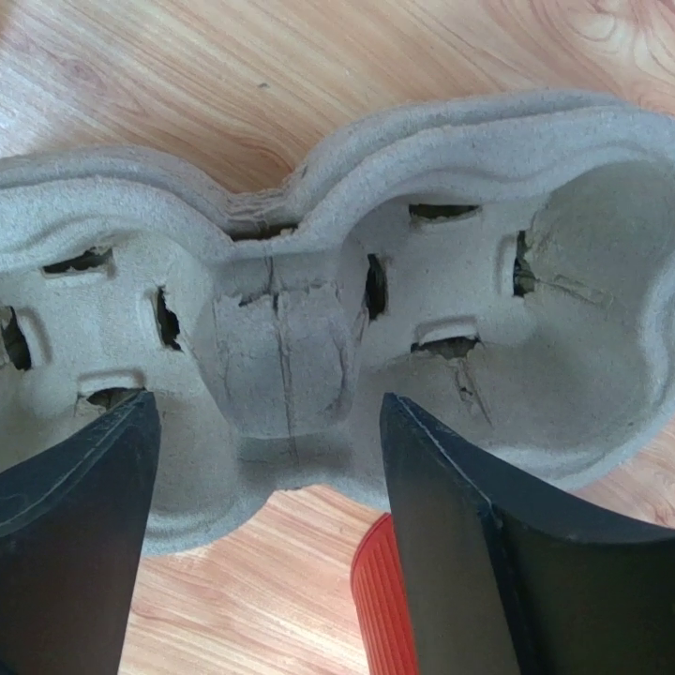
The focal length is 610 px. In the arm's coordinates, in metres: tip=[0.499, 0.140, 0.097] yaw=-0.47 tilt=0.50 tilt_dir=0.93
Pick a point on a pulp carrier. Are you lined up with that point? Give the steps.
Pulp carrier: pixel (270, 337)
Going straight down, the gripper lands at: (268, 404)
Offset right in the image ~ 0.000 m
Offset up in the image ~ 0.022 m
Image right, in the arm's axes = (cos(yaw), sin(yaw)) = (cos(-0.47), sin(-0.47)) = (0.892, -0.453)
Image up, in the arm's axes = (-sin(yaw), cos(yaw)) = (0.453, 0.892)
Move = offset right * image right + offset up * image up = 0.000 * (0.892, -0.453) + 0.022 * (0.453, 0.892) = (0.010, 0.020) m
Goal = tip + move = (0.499, 0.140) + (0.010, 0.020) = (0.509, 0.160) m
Distance to move = sqrt(0.010**2 + 0.020**2) = 0.022 m
Lined up (within 0.02 m)? 0.022 >= 0.02, so no
